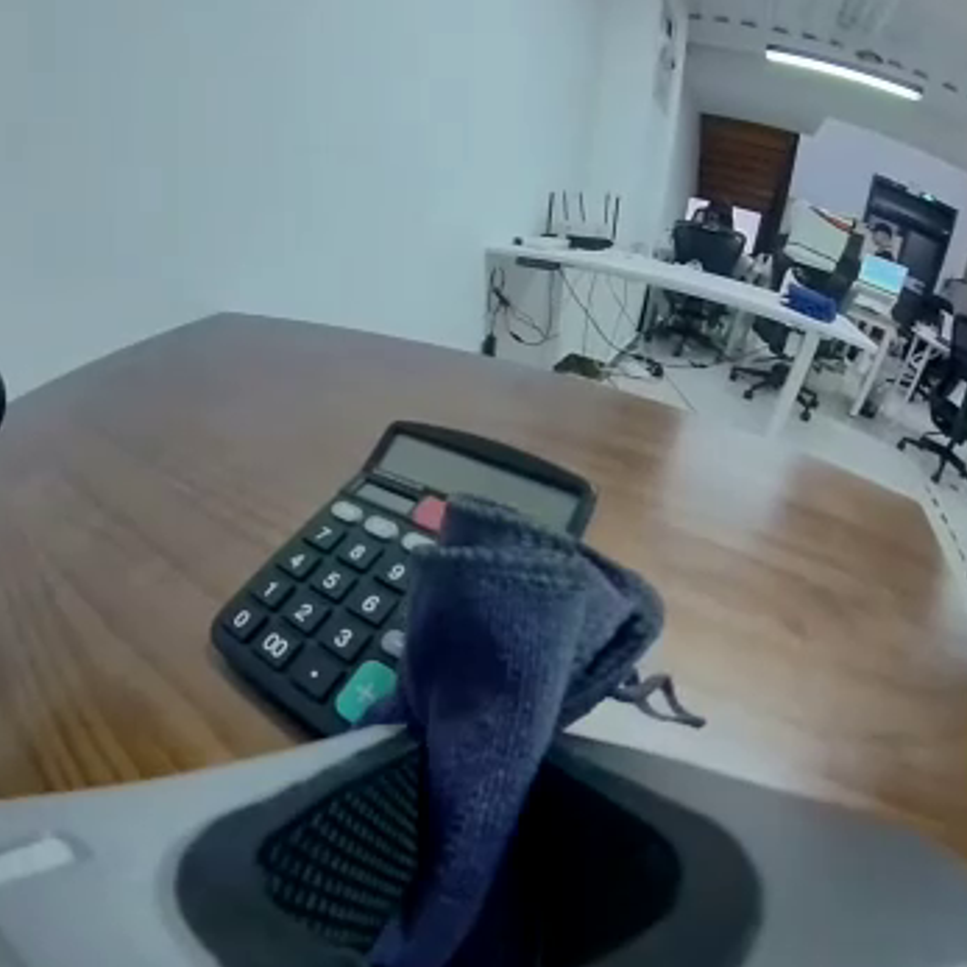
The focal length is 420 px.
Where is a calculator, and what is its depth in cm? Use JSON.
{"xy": [316, 631], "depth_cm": 15.2}
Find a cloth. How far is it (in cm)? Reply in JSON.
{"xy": [525, 631], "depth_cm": 7.8}
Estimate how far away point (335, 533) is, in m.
0.18
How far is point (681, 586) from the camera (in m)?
0.20
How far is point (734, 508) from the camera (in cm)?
25.7
